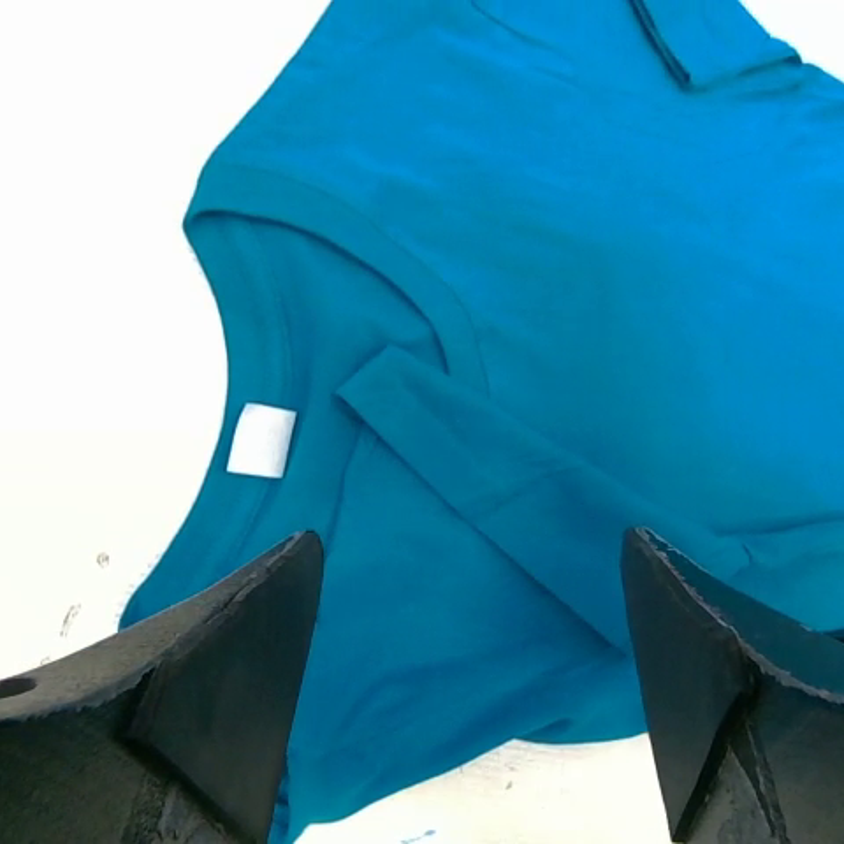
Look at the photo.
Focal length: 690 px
Input: For a person standing where the camera is and facing the same way, which hand, right or left, is nearer to the teal-blue soft cloth t-shirt @ (575, 271)?
Output: right
Input: If only the right half of the picture were kept, would the part of the teal-blue soft cloth t-shirt @ (575, 271) be cropped out?
Output: no
